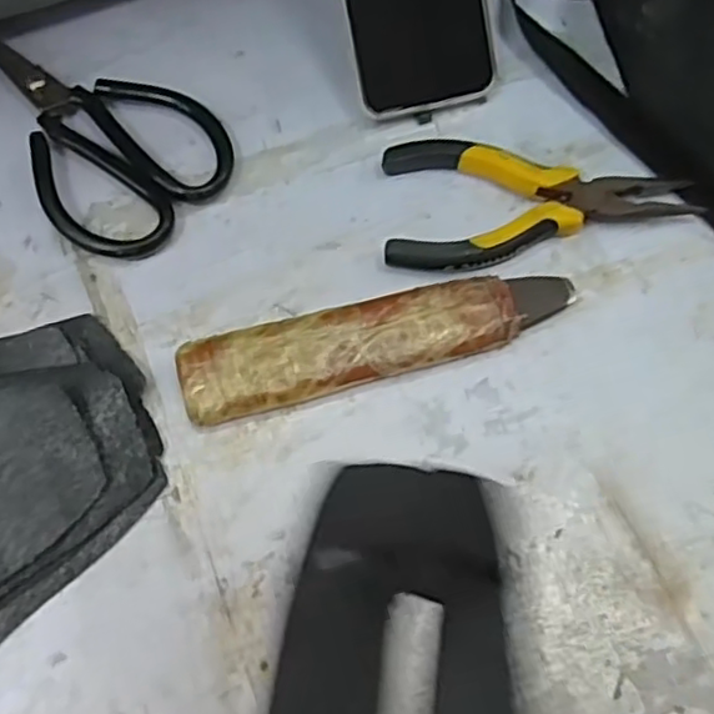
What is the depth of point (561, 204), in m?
0.38
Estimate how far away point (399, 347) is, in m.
0.36
